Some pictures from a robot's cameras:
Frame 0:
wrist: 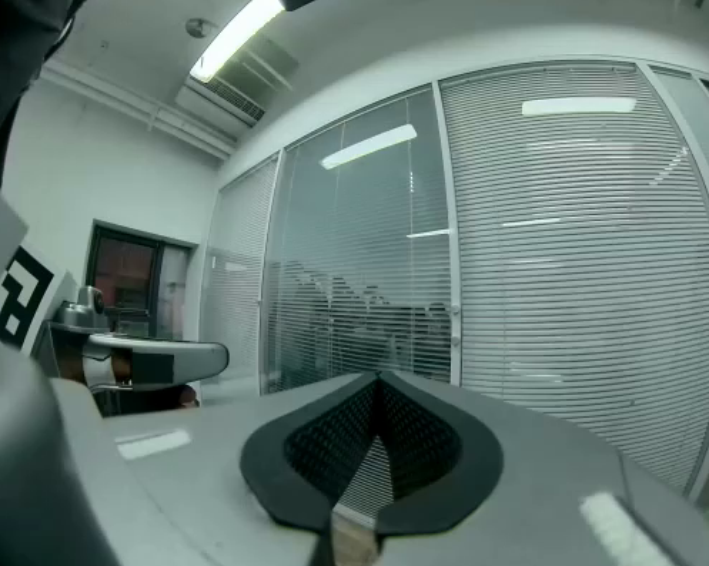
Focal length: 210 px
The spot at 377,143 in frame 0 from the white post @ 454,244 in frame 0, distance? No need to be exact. 63 centimeters.
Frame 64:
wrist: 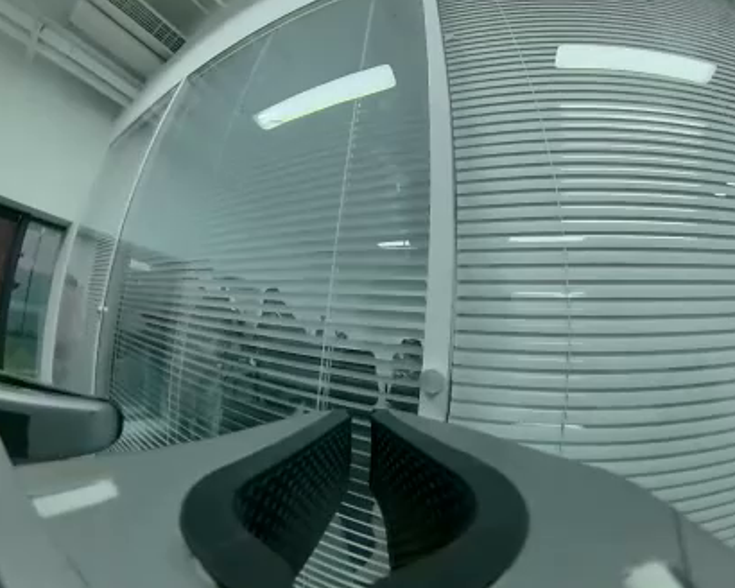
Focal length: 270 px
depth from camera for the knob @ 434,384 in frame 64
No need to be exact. 31 centimeters.
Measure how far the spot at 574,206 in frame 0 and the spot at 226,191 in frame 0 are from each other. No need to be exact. 238 centimeters.
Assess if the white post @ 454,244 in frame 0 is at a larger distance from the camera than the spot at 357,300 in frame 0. No.
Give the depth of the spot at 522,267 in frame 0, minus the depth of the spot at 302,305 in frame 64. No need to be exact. 9 centimeters.
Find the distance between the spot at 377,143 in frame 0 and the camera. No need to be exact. 90 centimeters.
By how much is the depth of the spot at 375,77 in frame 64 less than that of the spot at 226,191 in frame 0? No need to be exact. 132 centimeters.
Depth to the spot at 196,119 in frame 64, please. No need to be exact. 74 centimeters.
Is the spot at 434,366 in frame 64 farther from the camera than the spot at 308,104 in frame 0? No.
